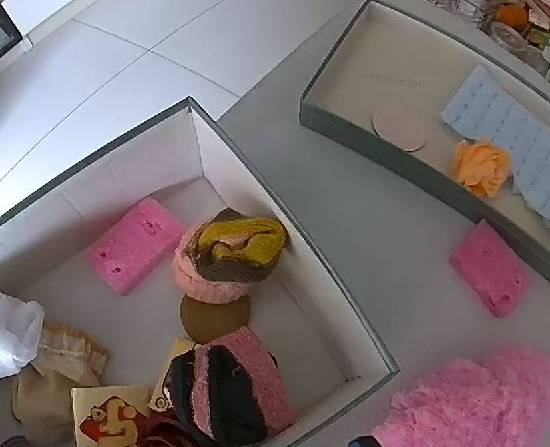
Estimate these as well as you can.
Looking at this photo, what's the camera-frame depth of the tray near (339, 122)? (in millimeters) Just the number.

326

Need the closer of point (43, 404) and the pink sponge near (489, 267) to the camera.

point (43, 404)

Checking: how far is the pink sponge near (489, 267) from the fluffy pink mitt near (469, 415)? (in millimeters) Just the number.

128

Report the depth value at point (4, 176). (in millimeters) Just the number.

922

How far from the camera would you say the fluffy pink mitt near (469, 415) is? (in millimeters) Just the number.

206

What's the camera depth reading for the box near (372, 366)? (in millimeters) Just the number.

207

